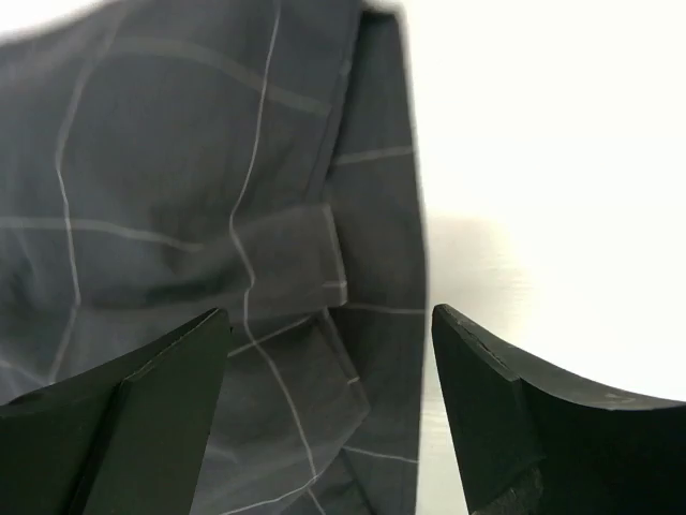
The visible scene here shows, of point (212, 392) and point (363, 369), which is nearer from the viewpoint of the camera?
point (212, 392)

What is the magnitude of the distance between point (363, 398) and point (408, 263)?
0.282 feet

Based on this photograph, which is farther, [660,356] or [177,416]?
[660,356]

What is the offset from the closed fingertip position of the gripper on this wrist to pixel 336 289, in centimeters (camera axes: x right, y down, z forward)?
(0.0, -0.1, 10.6)

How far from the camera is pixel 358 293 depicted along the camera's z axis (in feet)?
0.866

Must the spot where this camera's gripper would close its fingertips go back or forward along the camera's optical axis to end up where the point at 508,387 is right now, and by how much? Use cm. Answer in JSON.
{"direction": "back", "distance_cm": 6.9}

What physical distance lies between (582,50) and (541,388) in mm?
222

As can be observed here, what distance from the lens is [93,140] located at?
7.76 inches

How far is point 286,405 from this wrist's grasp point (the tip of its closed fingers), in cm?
8.7

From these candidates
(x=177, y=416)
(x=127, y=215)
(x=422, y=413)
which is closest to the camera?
(x=177, y=416)

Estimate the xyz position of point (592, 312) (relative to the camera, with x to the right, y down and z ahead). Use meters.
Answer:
(0.137, 0.030, 0.234)

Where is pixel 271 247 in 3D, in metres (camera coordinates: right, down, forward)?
(-0.039, -0.006, 0.229)

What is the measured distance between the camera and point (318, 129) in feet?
0.807

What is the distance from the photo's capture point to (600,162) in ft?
0.744

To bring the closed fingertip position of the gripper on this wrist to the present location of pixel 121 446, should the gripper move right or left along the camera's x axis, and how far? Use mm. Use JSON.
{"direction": "left", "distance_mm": 36}

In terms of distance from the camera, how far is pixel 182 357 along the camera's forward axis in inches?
4.21

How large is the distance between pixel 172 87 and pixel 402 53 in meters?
0.131

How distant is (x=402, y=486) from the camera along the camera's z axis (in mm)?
271

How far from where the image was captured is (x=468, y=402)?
0.351 feet

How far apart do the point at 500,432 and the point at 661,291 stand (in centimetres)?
19.6

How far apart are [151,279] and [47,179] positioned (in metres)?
0.070

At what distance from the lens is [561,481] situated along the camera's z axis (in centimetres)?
6.3

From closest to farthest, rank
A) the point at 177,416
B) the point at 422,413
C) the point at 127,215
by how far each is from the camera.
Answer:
the point at 177,416 < the point at 127,215 < the point at 422,413

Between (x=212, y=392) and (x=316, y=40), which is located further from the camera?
(x=316, y=40)

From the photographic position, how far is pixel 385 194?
0.840 ft

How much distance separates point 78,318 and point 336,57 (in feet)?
0.620

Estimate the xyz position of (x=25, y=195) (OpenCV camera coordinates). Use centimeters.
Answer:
(-15.4, -3.1, 20.3)
